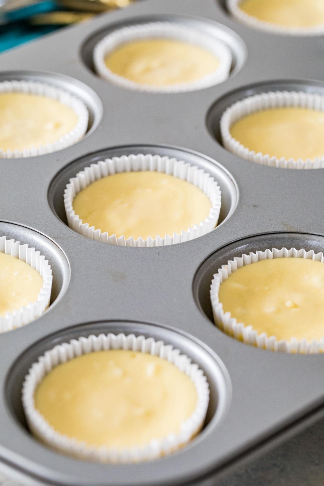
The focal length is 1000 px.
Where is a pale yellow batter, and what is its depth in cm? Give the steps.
Pixel: (116, 398)
Endpoints: (36, 398), (196, 398)
Size in the image = 196 - 36 = 160 px
True size: about 5.8 cm
Distance from the camera = focal length * true size / size in the image = 1000 * 5.8 / 160 = 36.2 cm
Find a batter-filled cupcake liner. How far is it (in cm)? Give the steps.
Pixel: (107, 345)
Endpoints: (22, 394), (207, 402)
Size in the image = sqrt((207 - 22)^2 + (402 - 394)^2) = 185 px
True size: about 6.5 cm
Distance from the camera = focal length * true size / size in the image = 1000 * 6.5 / 185 = 35.1 cm
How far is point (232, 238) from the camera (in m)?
0.416
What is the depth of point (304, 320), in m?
0.395
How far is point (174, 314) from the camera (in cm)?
37.8
